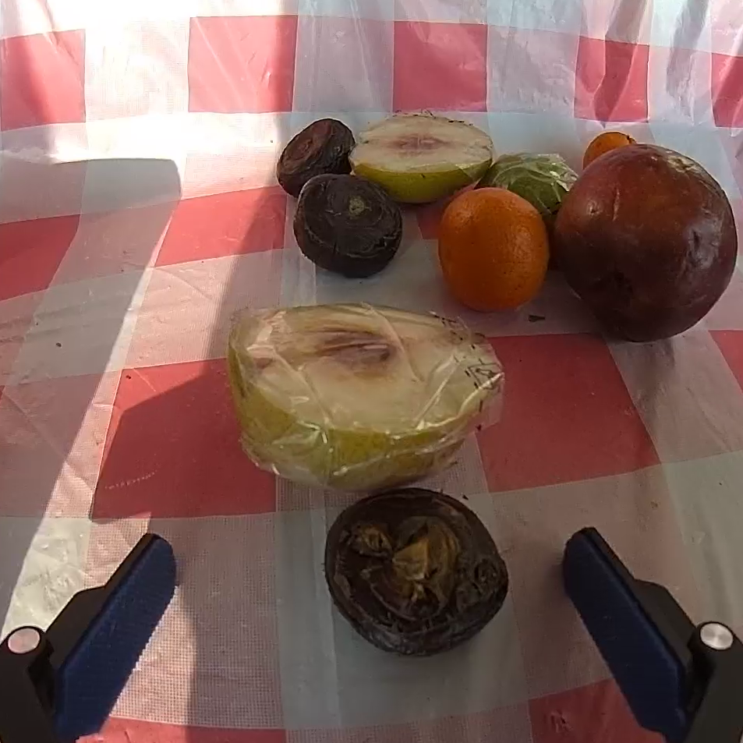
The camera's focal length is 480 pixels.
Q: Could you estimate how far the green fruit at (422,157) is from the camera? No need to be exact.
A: around 18 cm
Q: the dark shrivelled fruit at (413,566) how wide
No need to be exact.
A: around 4 cm
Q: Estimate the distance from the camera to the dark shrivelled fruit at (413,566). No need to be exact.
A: around 9 cm
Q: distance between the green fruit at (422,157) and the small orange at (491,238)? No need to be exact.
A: around 7 cm
